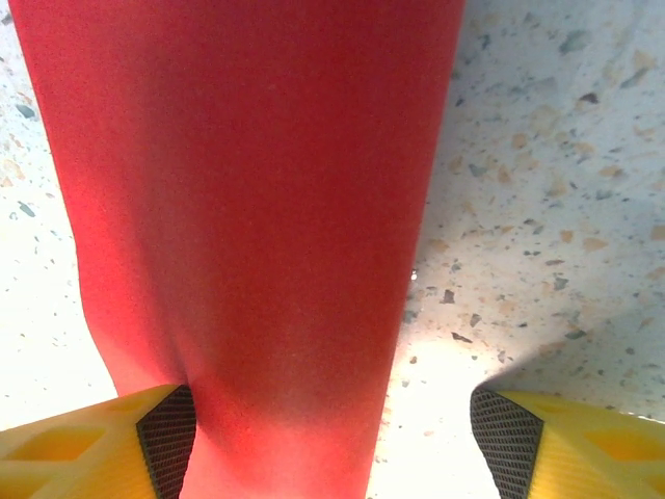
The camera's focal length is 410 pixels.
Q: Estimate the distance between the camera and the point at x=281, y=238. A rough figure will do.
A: 7cm.
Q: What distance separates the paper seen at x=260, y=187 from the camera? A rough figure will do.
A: 7cm.
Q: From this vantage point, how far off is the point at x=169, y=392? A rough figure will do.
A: 8cm.
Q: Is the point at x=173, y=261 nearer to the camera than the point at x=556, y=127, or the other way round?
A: The point at x=556, y=127.
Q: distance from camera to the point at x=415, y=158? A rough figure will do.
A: 7cm.
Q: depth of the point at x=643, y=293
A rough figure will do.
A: 7cm.
